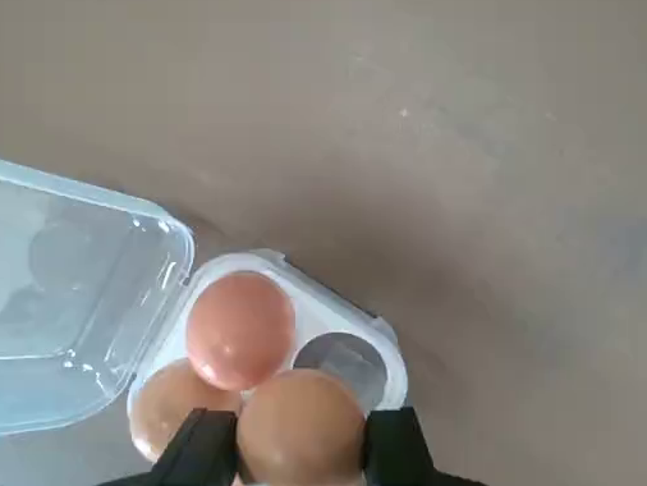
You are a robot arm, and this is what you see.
Question: How far is the surface at (489, 302) to the surface at (633, 446)?
Answer: about 10.0 centimetres

Question: Not the pixel distance, the real one: how far is the surface at (459, 288) from the surface at (21, 202)?
Answer: about 17.6 centimetres

Question: What depth would a depth sensor at the camera report for the surface at (545, 358)?
Answer: about 22.6 centimetres

Question: Kindly provide the distance between the surface at (128, 239) and the surface at (304, 62).
Answer: about 10.8 centimetres

